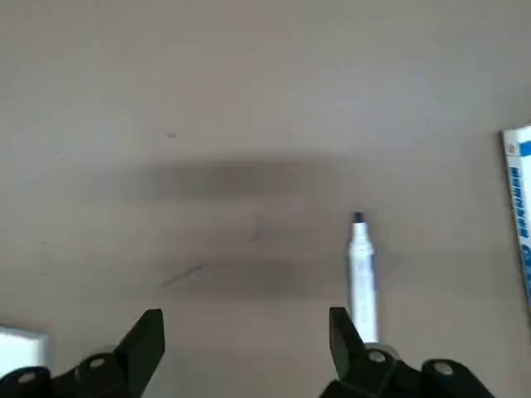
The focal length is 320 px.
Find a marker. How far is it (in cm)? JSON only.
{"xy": [362, 266], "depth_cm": 23.4}
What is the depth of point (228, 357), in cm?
27.0
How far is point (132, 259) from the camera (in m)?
0.268
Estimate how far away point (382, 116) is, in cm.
22.1
